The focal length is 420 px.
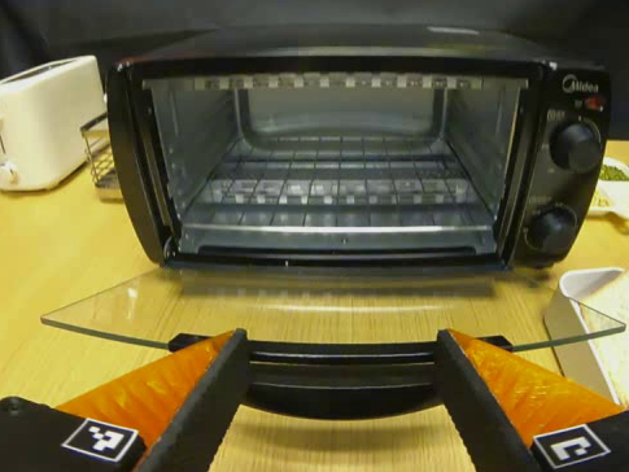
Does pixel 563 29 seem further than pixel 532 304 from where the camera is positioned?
Yes

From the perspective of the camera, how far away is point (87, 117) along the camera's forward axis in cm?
51.5

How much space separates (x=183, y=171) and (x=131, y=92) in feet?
0.326

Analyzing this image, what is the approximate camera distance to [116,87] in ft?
0.741

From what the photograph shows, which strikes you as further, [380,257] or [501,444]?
[380,257]

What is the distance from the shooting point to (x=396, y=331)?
0.925 feet

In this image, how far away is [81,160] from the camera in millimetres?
509

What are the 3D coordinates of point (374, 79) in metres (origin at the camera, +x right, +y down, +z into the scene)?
(0.033, -0.101, 0.219)

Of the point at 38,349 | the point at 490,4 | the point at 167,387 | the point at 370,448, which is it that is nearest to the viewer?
the point at 167,387

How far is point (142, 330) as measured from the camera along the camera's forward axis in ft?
0.944

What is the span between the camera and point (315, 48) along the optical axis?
21.5cm

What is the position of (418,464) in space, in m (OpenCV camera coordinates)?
(0.052, 0.147, 0.192)

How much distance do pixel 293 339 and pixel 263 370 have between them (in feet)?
0.417

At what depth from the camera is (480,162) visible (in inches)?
12.26

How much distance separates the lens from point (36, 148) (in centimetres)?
41.7

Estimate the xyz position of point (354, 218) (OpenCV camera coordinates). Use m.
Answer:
(0.032, -0.016, 0.332)

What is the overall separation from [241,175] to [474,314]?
0.825 feet

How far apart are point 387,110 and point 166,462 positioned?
1.438 ft

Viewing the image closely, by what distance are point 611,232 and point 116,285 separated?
18.52 inches

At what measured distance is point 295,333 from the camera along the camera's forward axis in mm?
285

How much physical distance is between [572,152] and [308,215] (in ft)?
0.685

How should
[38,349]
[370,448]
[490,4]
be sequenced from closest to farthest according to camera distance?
[370,448], [38,349], [490,4]

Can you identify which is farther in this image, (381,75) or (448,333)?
(381,75)
